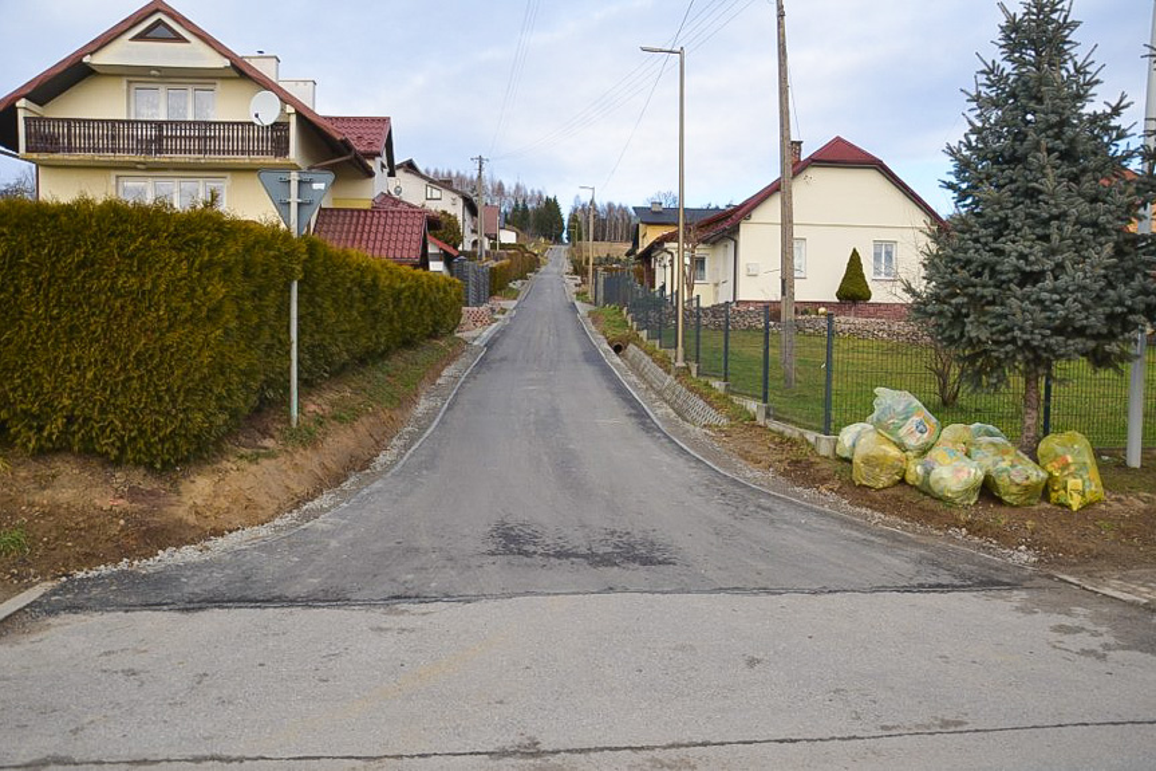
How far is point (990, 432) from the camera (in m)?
10.258
